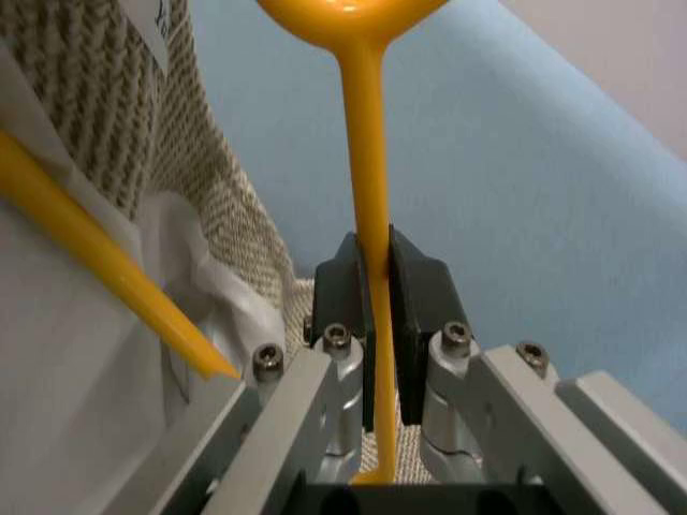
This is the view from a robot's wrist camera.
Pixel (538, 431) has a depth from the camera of 6.1 cm.
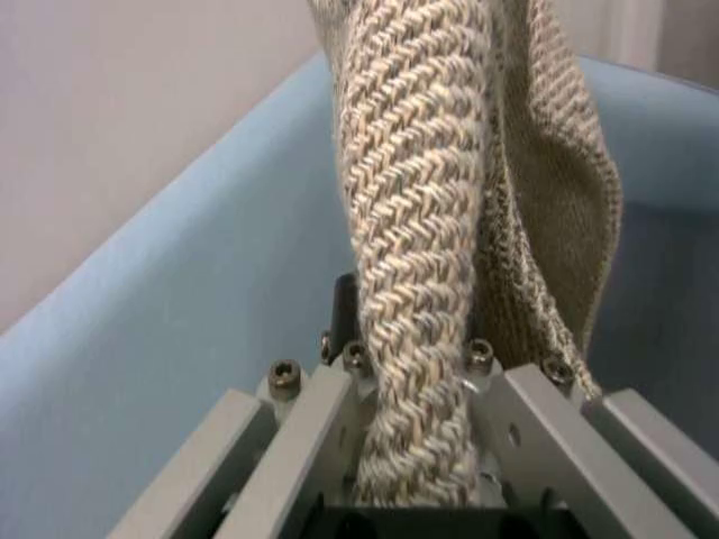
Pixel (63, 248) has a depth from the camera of 49.9 cm.
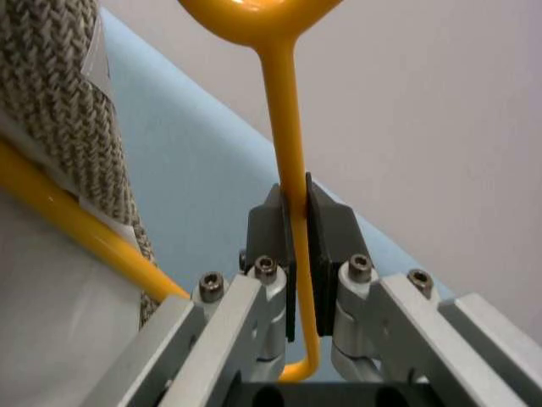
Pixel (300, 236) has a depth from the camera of 13.5 cm.
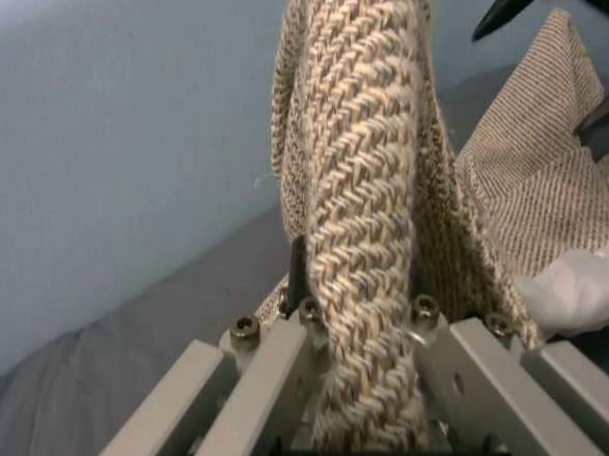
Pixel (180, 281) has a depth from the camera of 58.5 cm.
